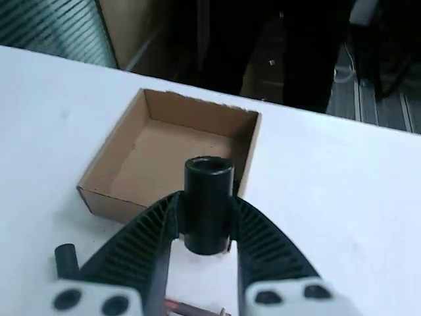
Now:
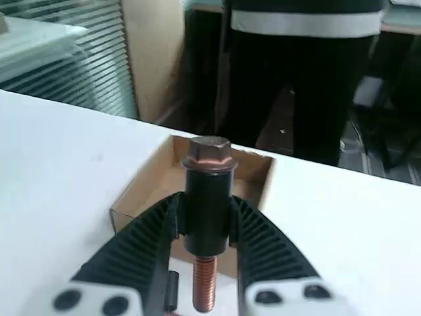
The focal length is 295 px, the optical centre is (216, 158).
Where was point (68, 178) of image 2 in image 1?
[31, 143]
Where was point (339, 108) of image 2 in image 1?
[334, 37]
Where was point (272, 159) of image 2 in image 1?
[257, 115]
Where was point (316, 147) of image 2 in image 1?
[306, 81]
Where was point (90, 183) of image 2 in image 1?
[57, 148]
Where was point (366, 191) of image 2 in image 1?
[358, 143]
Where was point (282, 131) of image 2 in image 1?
[271, 62]
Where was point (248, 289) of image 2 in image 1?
on the gripper
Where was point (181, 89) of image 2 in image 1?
[159, 16]
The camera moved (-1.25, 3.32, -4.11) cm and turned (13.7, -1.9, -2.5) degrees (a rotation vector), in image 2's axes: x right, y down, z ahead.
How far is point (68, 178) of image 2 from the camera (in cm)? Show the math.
Match in image 1: (31, 143)
Lens distortion: small
Corrected for the turn = (31, 143) rotated by (-13.7, 1.9, 2.5) degrees = (41, 206)
Disparity in y = 206 − 178 = 28 px
Pixels from centre = 206 − 158 = 48 px
Depth = (focal length × move down − pixels from centre × move ahead) ÷ disparity = (295 × 3.32 − 48 × (-4.11)) ÷ 28 = (979.4 − (-197.28)) ÷ 28 = 1176.68 ÷ 28 = 42.0 cm
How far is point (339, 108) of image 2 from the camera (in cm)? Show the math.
Match in image 1: (334, 37)
Lens distortion: small
Corrected for the turn = (334, 37) rotated by (-13.7, 1.9, 2.5) degrees = (341, 117)
Disparity in y = 117 − 108 = 9 px, too small to triangulate
Estimated depth ≈ 83.5 cm
